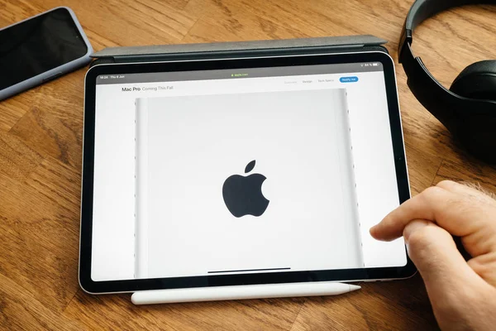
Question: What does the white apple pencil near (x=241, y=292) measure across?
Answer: 1.0 centimeters.

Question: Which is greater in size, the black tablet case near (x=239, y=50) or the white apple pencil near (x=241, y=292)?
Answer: The black tablet case.

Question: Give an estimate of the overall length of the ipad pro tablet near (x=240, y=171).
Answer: 24.4 centimeters.

